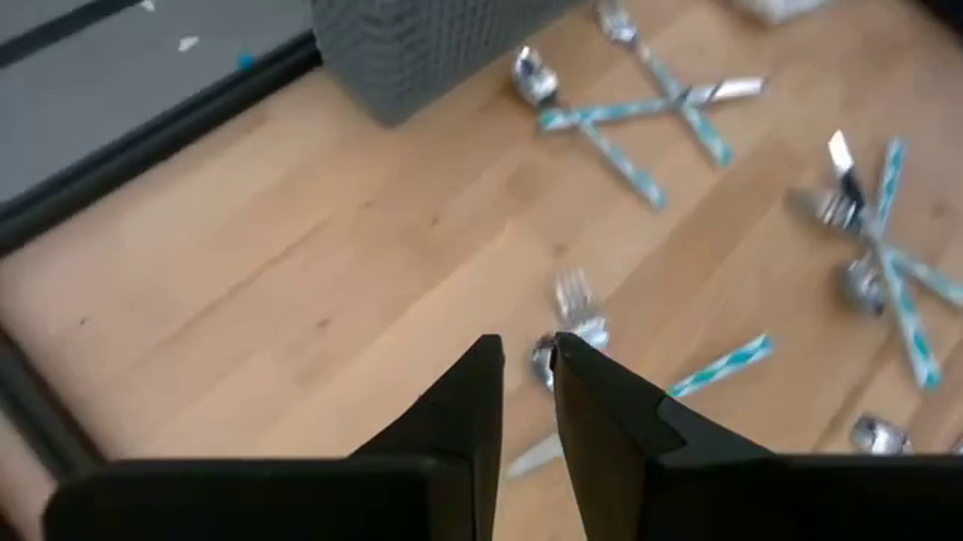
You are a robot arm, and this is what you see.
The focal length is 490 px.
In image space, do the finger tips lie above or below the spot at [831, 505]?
Above

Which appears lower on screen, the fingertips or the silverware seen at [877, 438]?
The silverware seen at [877, 438]

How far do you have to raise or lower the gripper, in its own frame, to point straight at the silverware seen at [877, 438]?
Down 0.189 m

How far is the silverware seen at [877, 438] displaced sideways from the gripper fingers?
Right 0.291 m

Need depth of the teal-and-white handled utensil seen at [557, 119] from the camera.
0.414 m

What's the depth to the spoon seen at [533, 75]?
0.408 m

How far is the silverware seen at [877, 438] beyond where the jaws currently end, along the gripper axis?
0.210 m

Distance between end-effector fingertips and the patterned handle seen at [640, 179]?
0.342 m

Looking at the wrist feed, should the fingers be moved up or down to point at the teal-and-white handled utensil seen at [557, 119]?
Up

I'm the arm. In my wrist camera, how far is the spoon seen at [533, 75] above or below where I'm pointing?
Up 0.074 m

